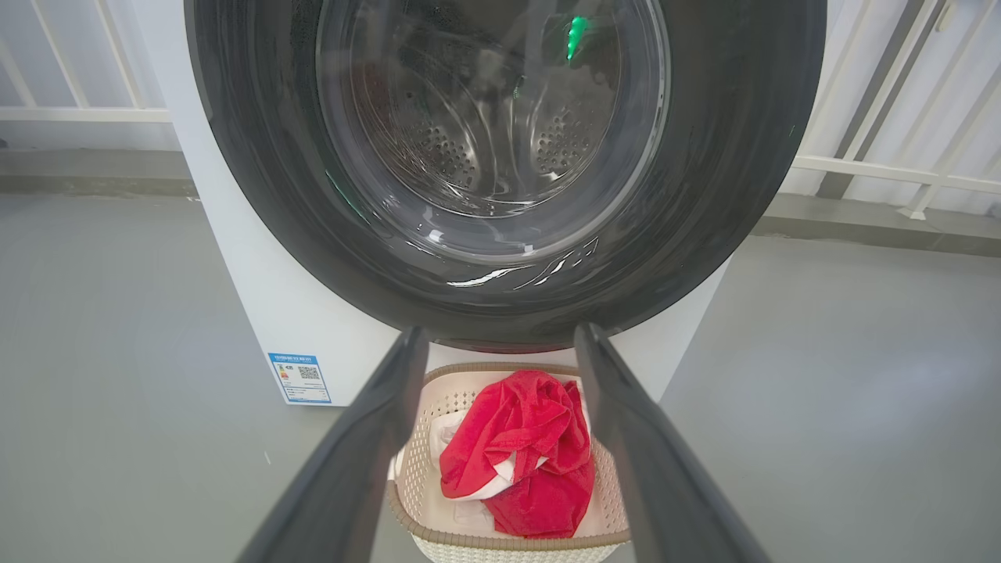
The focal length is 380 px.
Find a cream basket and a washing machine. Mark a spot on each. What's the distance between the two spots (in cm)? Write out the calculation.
Cream basket: pixel (453, 384), depth ~ 55.6 cm
Washing machine: pixel (488, 169), depth ~ 43.4 cm
Offset in the image plane ~ 27.8 cm
Depth offset = 55.6 - 43.4 = 12.2 cm
Total distance = sqrt(offset in the image plane**2 + depth offset**2) = sqrt(27.8**2 + 12.2**2) = 30.4 cm
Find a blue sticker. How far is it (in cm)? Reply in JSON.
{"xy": [297, 368], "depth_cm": 58.8}
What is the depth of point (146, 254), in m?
0.96
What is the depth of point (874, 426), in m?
0.71
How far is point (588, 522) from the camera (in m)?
0.53
